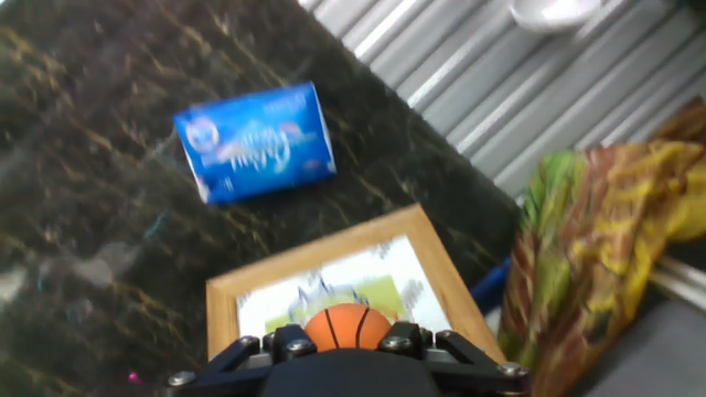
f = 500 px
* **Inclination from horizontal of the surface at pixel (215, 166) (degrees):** 12 degrees
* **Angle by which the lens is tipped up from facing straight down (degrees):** 16 degrees
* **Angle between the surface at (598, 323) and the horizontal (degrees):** 48 degrees
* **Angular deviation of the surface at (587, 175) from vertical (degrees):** 46 degrees
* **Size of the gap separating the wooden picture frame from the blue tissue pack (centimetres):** 7 cm
